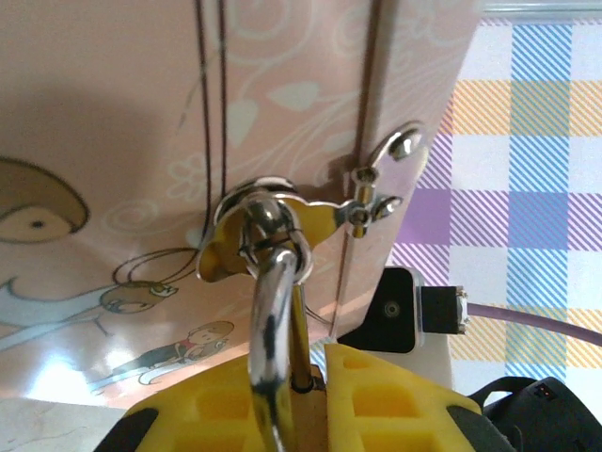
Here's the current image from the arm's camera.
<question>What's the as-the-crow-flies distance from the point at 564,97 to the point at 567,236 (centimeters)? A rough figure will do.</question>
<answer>approx. 22 centimetres</answer>
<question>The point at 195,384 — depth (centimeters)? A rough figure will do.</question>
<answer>approx. 7 centimetres</answer>
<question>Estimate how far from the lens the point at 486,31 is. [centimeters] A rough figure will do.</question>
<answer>approx. 59 centimetres</answer>
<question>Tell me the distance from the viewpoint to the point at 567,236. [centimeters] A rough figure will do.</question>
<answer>approx. 56 centimetres</answer>
